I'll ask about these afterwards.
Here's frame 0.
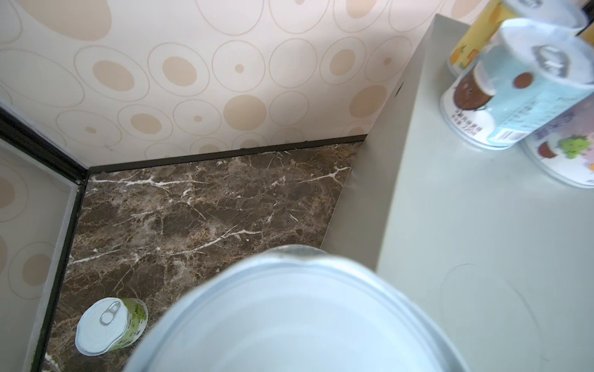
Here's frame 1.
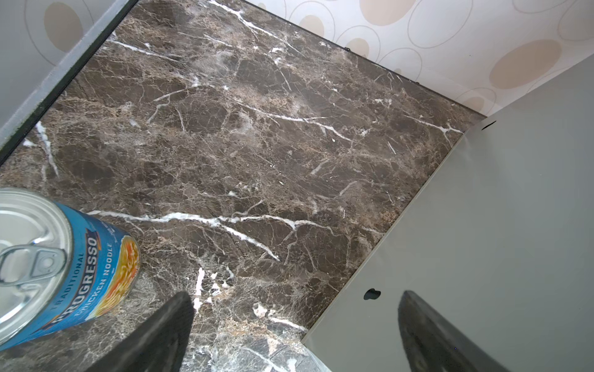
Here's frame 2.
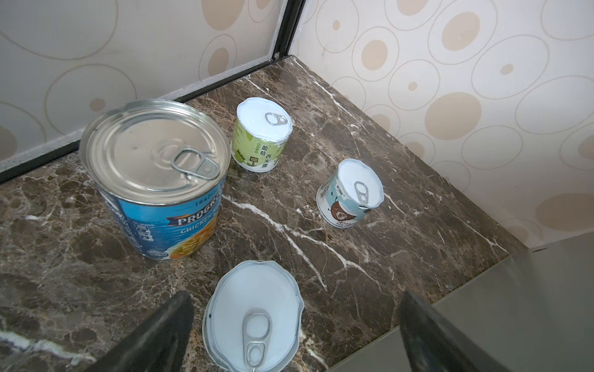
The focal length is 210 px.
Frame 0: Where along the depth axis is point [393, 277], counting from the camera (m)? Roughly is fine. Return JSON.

{"value_m": 0.13}

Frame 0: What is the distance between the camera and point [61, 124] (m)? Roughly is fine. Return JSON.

{"value_m": 0.43}

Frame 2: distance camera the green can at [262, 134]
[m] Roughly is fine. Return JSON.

{"value_m": 0.26}

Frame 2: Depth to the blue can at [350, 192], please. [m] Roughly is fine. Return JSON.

{"value_m": 0.27}

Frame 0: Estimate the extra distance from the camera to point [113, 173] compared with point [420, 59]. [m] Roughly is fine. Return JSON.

{"value_m": 0.27}

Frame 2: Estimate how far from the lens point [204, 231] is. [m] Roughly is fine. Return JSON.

{"value_m": 0.19}

